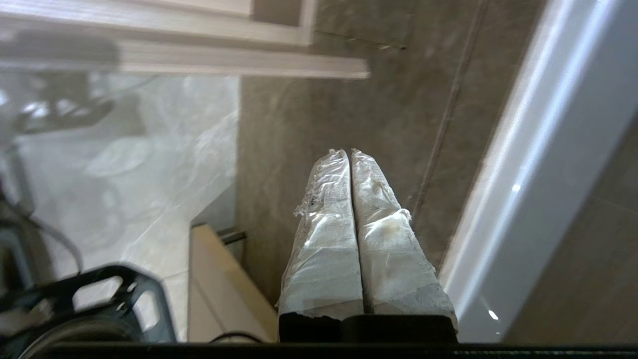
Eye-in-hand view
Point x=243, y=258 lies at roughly 917 millimeters from the camera.
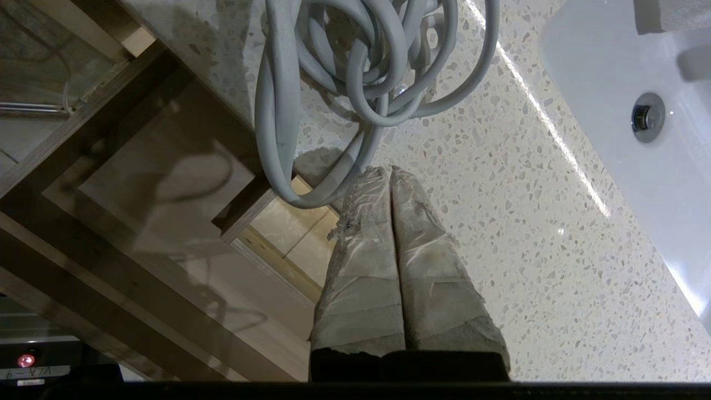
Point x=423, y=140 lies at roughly 182 millimeters from the camera.
